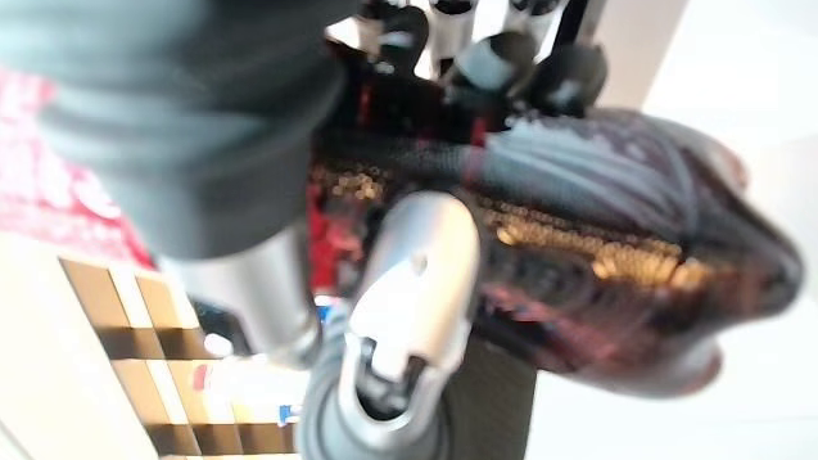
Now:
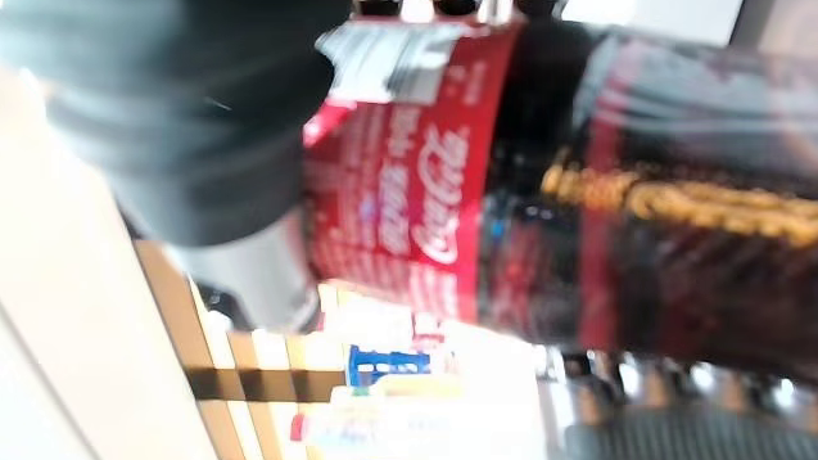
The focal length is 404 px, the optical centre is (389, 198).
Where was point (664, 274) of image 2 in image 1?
moved
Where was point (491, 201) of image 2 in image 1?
moved
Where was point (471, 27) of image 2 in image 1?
moved
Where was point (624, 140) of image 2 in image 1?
moved
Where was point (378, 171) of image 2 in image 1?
moved
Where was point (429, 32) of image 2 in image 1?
moved
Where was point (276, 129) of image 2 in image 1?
on the gripper
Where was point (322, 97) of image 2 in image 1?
on the gripper
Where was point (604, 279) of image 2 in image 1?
moved
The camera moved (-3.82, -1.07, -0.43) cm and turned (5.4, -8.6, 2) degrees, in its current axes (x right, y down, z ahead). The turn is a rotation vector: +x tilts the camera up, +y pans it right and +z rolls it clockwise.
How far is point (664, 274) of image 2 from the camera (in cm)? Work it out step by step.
In image 1: it moved, so can't triangulate
Estimated depth ≈ 7.6 cm
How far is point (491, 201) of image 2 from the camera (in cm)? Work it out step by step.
In image 1: it moved, so can't triangulate
Estimated depth ≈ 8.1 cm
